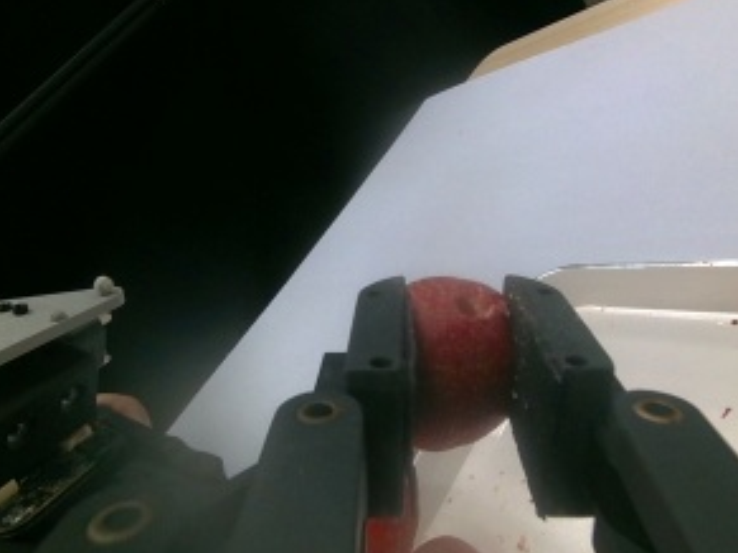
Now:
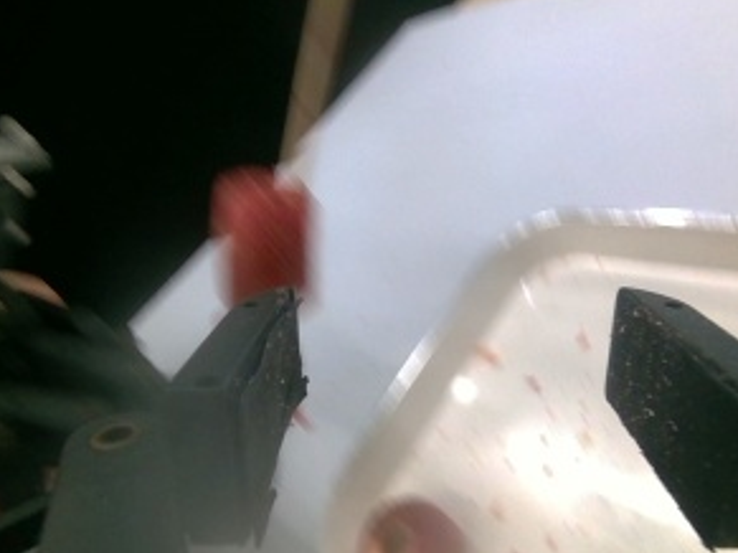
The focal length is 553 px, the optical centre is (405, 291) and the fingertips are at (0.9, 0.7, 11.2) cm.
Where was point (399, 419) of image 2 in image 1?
[433, 469]
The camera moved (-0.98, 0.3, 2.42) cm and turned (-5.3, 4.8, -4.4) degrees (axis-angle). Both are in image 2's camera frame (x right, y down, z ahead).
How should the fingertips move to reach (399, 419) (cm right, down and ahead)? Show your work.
In image 1: (433, 469)
Lens distortion: small
Without the rotation = (433, 469) rotated by (5.3, -4.8, 4.4) degrees = (375, 414)
Disparity in x = 375 − 399 = -24 px
Pixels from centre = 375 − 405 = -30 px
Depth = (focal length × move right − pixels from centre × move ahead) / disparity = (553 × (-0.98) − (-30) × 2.42) / (-24) = (-541.94 − (-72.6)) / (-24) = -469.34 / (-24) = 19.6 cm
Right of the camera = (x − centre x) × depth / focal length = (399 − 405) × 19.6 / 553 = -0.2 cm
Down from the camera = (y − centre y) × depth / focal length = (419 − 291) × 19.6 / 553 = 4.5 cm
From the fingertips = (right, down, depth) − fingertips = (-0.2, 4.5, 19.6) − (0.9, 0.7, 11.2) = (-1.1, 3.8, 8.4) cm
Between the fingers? no
